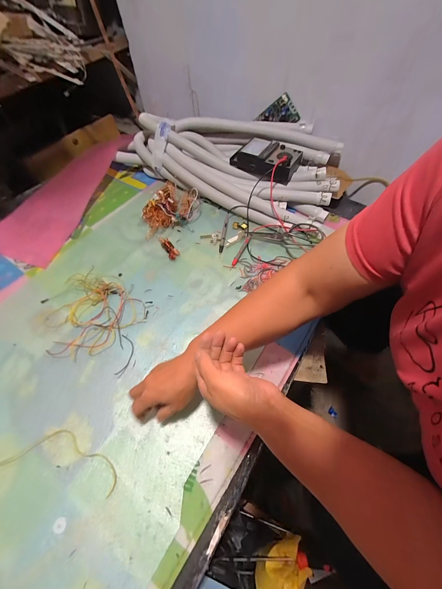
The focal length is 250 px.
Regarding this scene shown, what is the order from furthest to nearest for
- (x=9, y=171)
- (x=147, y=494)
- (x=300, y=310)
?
1. (x=9, y=171)
2. (x=147, y=494)
3. (x=300, y=310)

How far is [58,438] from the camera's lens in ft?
1.430

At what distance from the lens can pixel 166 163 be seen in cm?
73.2

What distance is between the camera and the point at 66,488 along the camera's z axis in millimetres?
401

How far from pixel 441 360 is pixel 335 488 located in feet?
0.530

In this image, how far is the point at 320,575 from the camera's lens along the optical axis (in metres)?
0.557

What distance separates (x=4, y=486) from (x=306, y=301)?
0.554 metres

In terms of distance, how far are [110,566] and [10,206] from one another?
90.2 cm

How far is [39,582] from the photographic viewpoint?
1.128ft

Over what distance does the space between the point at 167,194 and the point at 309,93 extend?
47.4 centimetres

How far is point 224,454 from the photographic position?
1.394 feet

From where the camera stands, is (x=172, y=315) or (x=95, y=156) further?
(x=95, y=156)

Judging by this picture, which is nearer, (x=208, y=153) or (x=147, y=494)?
(x=147, y=494)

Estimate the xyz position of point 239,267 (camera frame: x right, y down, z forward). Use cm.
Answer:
(4.6, -6.7, 62.5)

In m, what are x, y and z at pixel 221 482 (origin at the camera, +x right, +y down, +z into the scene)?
(0.001, 0.304, 0.406)

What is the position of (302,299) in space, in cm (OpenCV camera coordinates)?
(11.2, 0.7, 34.7)

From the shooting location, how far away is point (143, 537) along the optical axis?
1.212ft

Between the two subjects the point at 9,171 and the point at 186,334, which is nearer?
the point at 186,334

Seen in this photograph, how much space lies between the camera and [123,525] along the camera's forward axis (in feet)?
1.235

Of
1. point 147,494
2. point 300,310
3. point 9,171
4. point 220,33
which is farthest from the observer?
point 9,171

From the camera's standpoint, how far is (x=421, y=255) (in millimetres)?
231

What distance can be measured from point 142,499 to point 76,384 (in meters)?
0.230

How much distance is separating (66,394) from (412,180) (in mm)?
597
